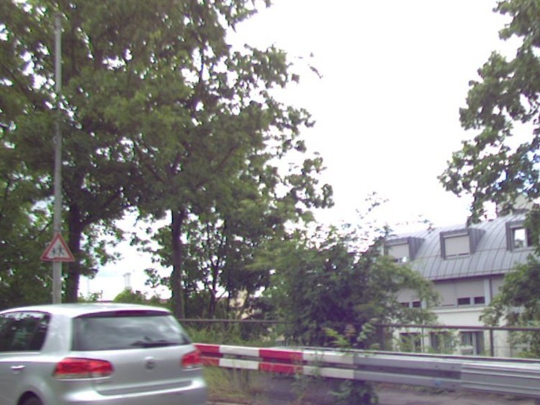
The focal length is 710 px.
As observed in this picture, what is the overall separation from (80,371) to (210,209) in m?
13.1

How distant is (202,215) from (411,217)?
26.1 ft

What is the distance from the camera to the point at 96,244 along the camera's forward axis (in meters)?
31.7

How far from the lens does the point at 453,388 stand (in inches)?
299

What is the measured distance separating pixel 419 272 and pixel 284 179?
18.4m

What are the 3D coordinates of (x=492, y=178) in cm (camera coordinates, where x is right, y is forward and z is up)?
(560, 1753, 61)

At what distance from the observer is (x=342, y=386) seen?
29.2 ft

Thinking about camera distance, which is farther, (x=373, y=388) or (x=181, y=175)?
(x=181, y=175)

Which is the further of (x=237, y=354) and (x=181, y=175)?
(x=181, y=175)

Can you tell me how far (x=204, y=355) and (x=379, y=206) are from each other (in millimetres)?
6283

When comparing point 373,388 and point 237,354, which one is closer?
point 237,354

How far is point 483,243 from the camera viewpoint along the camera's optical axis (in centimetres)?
4355

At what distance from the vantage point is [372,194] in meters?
11.8

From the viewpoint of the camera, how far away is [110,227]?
2675cm

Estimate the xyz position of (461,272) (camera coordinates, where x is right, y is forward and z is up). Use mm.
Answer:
(11899, 43053, -4165)

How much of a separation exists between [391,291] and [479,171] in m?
9.36

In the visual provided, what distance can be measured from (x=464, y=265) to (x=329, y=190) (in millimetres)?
18073

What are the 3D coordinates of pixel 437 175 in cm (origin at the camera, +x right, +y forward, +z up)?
(486, 2028, 78)

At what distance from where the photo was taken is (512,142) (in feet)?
64.6

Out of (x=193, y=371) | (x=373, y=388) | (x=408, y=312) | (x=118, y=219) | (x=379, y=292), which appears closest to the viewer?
(x=193, y=371)

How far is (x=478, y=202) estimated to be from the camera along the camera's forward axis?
65.6 feet

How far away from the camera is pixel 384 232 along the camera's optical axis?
37.9 feet

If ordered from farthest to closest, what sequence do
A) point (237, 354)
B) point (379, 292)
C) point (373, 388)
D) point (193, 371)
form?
1. point (379, 292)
2. point (373, 388)
3. point (237, 354)
4. point (193, 371)
